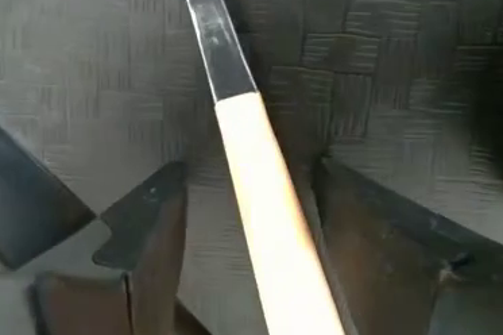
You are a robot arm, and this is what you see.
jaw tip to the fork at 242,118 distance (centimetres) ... 2
